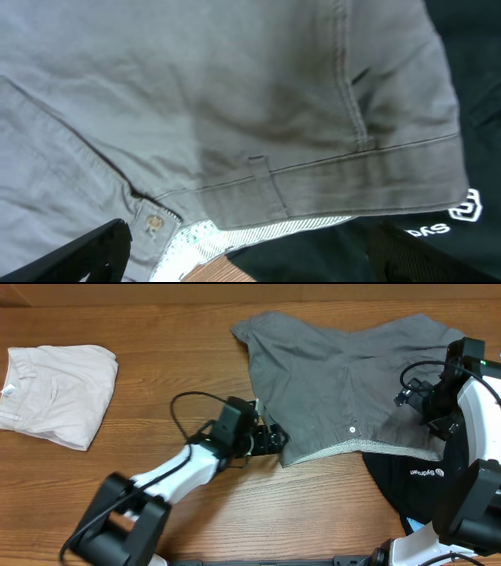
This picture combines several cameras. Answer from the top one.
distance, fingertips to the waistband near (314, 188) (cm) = 10
